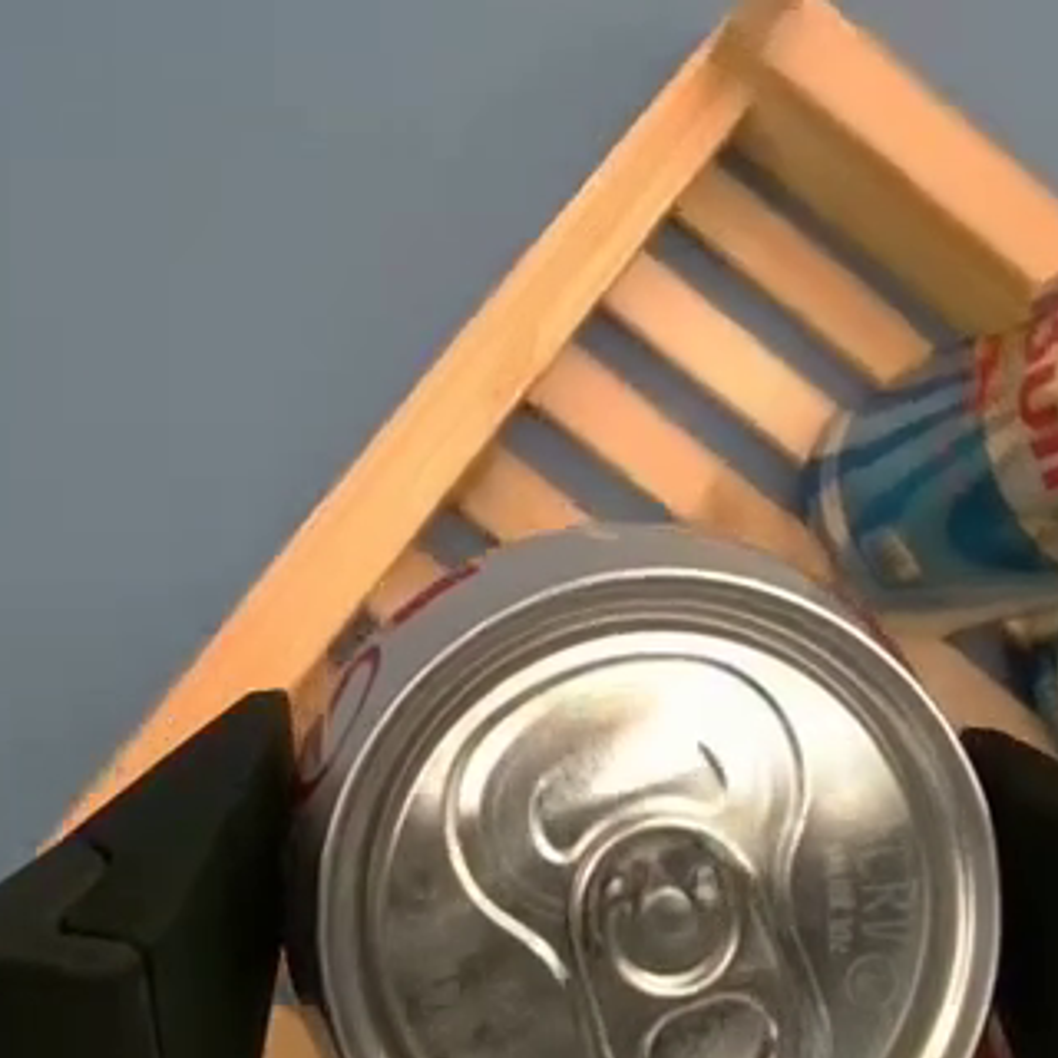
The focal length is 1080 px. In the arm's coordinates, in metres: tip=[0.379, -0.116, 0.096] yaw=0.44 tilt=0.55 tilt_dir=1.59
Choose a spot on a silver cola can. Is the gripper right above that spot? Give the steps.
Silver cola can: at (646, 924)
Where the gripper would land: (659, 786)
Offset right in the image: about -0.003 m
Offset up in the image: about -0.013 m
Image right, in the arm's axes = (cos(yaw), sin(yaw)) = (cos(0.44), sin(0.44)) = (0.905, 0.426)
Image up, in the arm's axes = (-sin(yaw), cos(yaw)) = (-0.426, 0.905)
Move = offset right * image right + offset up * image up = -0.003 * (0.905, 0.426) + (-0.013) * (-0.426, 0.905) = (0.003, -0.013) m
New position = tip + move = (0.379, -0.116) + (0.003, -0.013) = (0.382, -0.129) m
Distance to move = sqrt(0.003^2 + (-0.013)^2) = 0.013 m
Lined up (within 0.02 m)? 0.013 < 0.02, so yes
